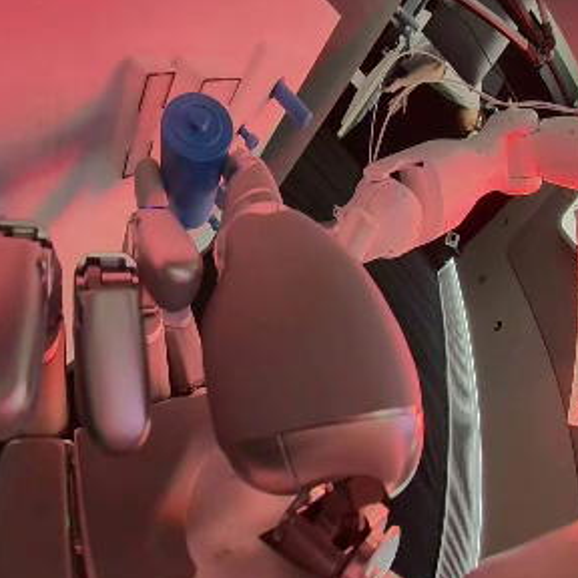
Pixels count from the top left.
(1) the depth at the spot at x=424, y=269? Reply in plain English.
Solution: Roughly 276.1 centimetres.
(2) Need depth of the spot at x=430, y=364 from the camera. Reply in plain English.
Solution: Approximately 225.2 centimetres.
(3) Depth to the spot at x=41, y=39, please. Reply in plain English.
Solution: The camera is 4.4 centimetres from the spot at x=41, y=39.
